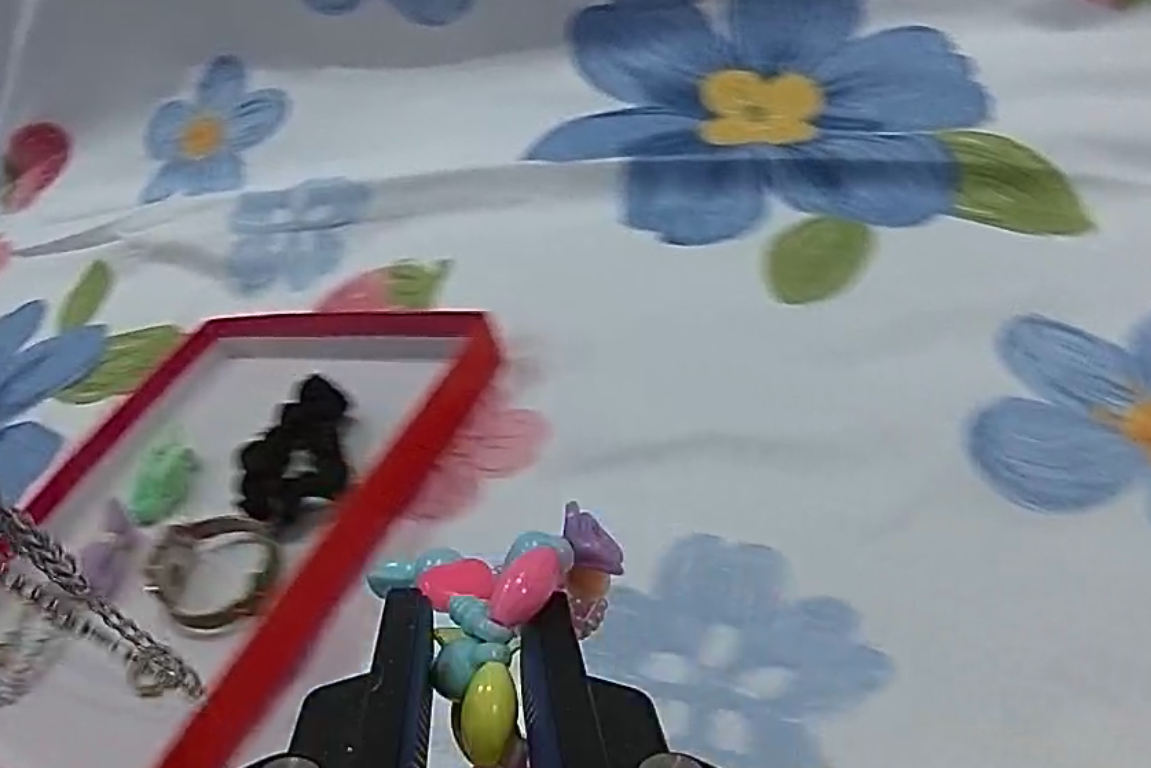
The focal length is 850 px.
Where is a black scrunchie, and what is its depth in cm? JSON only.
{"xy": [293, 467], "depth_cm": 37.8}
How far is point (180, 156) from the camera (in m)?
0.65
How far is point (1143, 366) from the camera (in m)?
0.27
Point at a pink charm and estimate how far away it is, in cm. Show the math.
Location: (530, 578)
Opposite edges: (491, 619), (556, 554)
Span in the image = sqrt((556 - 491)**2 + (619 - 554)**2) = 92 px
True span ~ 1.3 cm
Distance from the camera = focal length * true span / span in the image = 850 * 1.3 / 92 = 12.0 cm
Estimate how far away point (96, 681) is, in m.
0.33
